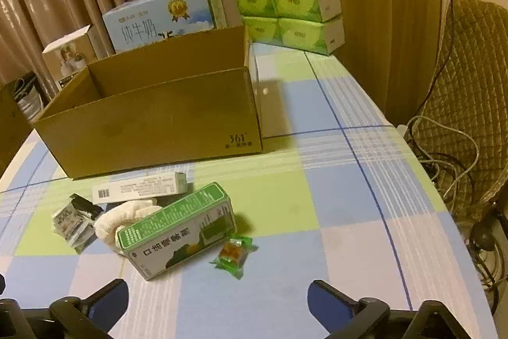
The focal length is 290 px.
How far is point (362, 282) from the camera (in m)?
0.248
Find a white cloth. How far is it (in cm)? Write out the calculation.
Location: (128, 212)
Edges: (104, 242), (140, 199)
Apparent size = √((140 - 104)² + (242 - 199)²) = 56 px
Actual size ≈ 6.3 cm
Depth = focal length × actual size / apparent size = 290 × 6.3 / 56 = 32.6 cm
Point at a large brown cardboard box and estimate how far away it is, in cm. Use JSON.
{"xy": [176, 99], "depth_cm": 34.0}
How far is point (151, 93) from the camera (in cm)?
33.4
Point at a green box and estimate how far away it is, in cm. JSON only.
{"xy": [311, 36], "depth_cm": 55.7}
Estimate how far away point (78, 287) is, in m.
0.317
